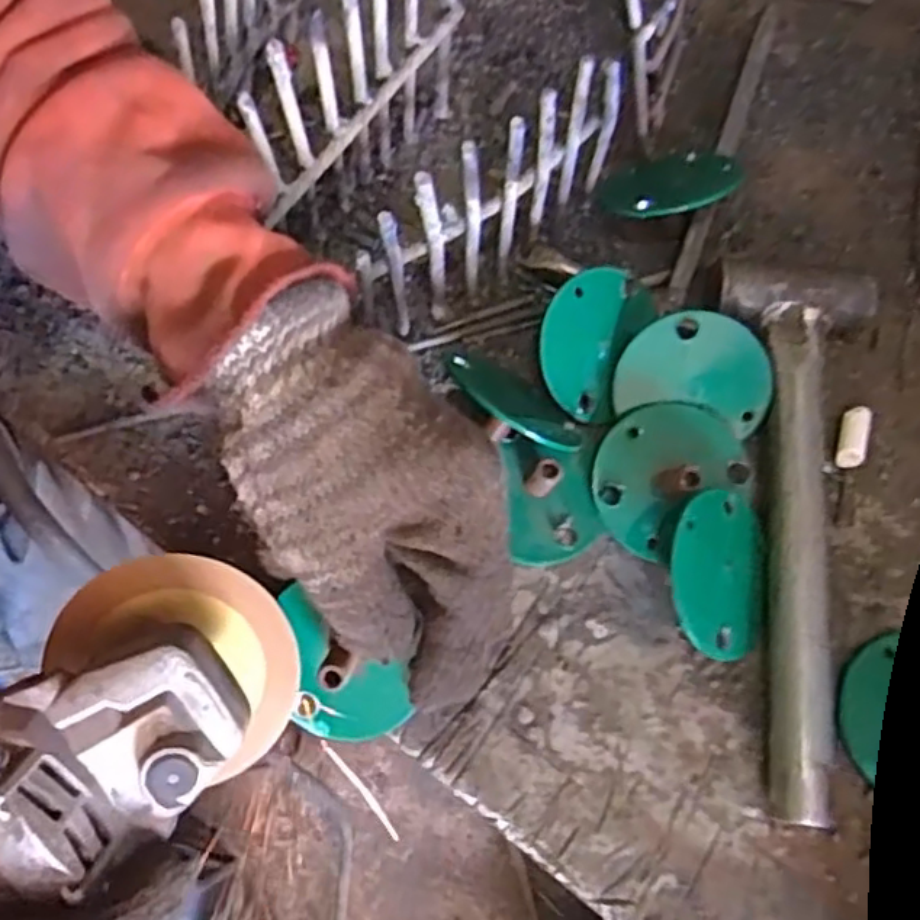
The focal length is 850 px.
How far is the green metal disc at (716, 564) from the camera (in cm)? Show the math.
Edge pixels: (716, 488), (716, 661)
Actual span: about 7.0 cm
Span in the image = 661 - 488 = 173 px
Depth = focal length * actual span / span in the image = 850 * 7.0 / 173 = 34.4 cm
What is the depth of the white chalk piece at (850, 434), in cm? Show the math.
Edge pixels: (859, 406), (847, 470)
Actual span: about 3.0 cm
Span in the image = sqrt((859 - 847)^2 + (470 - 406)^2) = 65 px
Depth = focal length * actual span / span in the image = 850 * 3.0 / 65 = 39.2 cm
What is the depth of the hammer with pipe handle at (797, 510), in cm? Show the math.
Edge pixels: (823, 269), (772, 816)
Actual span: about 23.3 cm
Span in the image = sqrt((823 - 772)^2 + (816 - 269)^2) = 549 px
Depth = focal length * actual span / span in the image = 850 * 23.3 / 549 = 36.1 cm
